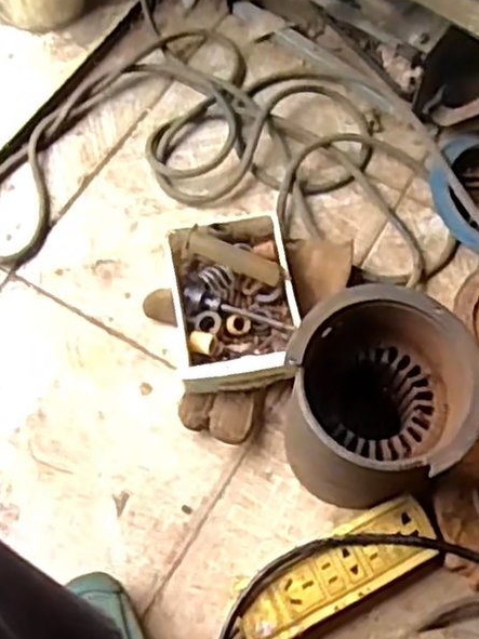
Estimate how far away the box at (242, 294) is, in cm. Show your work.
Endpoints: (234, 220), (234, 392)
True span ≈ 17.4 cm
Apparent span = 392 - 220 = 172 px
Focal length ≈ 760 px
Distance = focal length × true span / apparent span = 760 × 17.4 / 172 = 76.9 cm
